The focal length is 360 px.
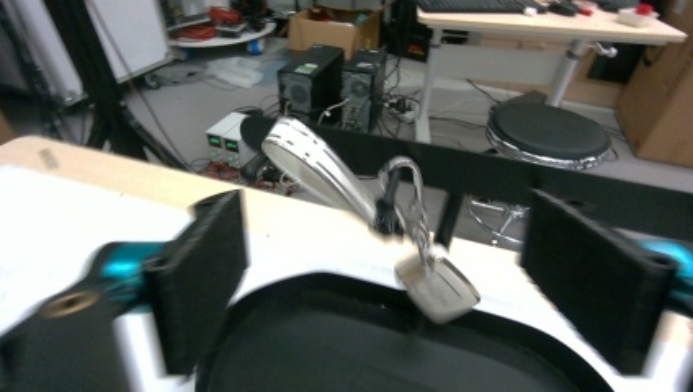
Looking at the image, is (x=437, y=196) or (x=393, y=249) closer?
(x=393, y=249)

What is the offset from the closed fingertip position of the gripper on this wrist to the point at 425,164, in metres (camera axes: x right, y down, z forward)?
(0.030, -0.024, 0.061)

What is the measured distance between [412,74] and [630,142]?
1.246 metres

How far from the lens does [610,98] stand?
6.596 feet

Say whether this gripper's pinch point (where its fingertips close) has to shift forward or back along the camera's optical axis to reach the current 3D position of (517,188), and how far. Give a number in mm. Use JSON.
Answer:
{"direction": "forward", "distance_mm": 54}

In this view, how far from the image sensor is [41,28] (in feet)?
4.817

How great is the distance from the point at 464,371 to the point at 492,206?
1.040m

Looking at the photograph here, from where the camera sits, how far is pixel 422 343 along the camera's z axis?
11.45 inches

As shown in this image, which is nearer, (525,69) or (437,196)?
(437,196)

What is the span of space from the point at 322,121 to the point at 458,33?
72.0 cm

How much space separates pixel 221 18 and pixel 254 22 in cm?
22.2

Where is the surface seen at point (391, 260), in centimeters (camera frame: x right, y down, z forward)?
(4.7, 6.5, 36.2)

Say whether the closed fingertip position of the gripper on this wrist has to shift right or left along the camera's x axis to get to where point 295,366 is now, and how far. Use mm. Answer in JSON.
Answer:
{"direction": "left", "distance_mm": 48}

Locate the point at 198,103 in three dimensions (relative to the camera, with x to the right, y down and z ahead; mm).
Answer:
(-787, -497, 1893)

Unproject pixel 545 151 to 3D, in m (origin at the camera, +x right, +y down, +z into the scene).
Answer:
(0.500, -0.114, 0.884)

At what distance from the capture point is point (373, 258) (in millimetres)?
363

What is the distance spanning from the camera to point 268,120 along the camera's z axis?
18.7 centimetres

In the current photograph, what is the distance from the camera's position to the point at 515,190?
0.167 metres

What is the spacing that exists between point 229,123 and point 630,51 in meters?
2.067

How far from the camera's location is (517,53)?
1571 mm

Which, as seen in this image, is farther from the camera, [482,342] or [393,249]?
[393,249]

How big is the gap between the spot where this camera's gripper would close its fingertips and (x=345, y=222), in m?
0.297

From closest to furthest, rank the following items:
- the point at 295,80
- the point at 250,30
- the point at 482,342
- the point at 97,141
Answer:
the point at 482,342
the point at 97,141
the point at 295,80
the point at 250,30

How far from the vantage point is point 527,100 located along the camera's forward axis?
79.19 inches

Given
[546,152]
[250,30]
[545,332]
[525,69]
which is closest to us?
[545,332]

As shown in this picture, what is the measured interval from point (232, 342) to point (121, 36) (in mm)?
2072

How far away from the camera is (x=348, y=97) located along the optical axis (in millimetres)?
1588
